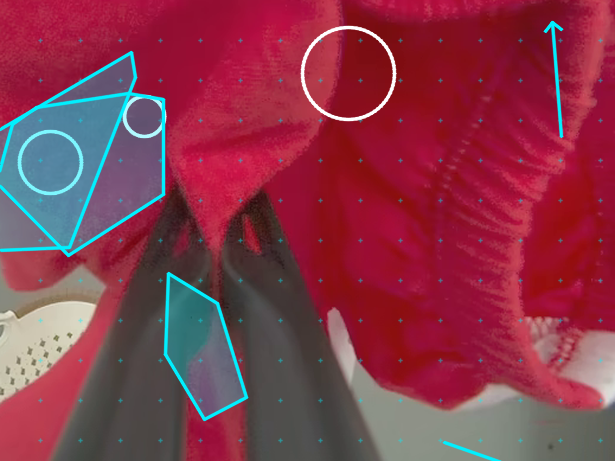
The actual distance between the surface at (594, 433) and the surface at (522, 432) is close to 6.8 centimeters.
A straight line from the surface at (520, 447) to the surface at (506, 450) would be 1.5 centimeters long.
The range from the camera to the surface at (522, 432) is 66.9 centimeters.
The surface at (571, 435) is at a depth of 67.0 centimeters.
